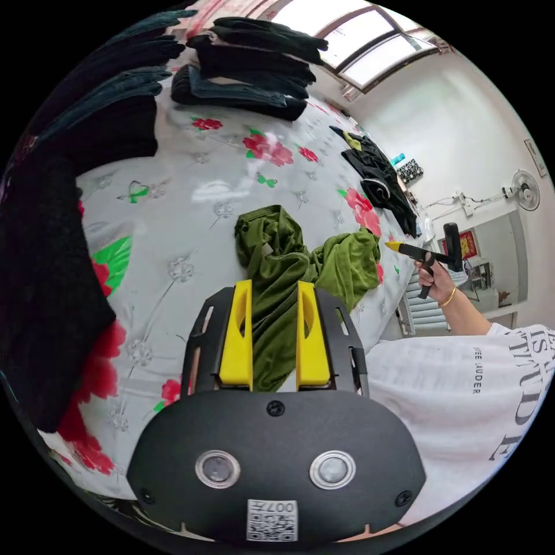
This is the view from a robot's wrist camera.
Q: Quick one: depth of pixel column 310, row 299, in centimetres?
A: 10.3 centimetres
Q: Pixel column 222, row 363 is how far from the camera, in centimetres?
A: 6.5 centimetres
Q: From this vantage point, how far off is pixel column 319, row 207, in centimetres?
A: 35.8 centimetres
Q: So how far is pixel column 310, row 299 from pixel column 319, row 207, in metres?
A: 0.326 metres
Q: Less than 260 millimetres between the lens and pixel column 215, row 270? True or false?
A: true
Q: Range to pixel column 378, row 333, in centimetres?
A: 35.6 centimetres
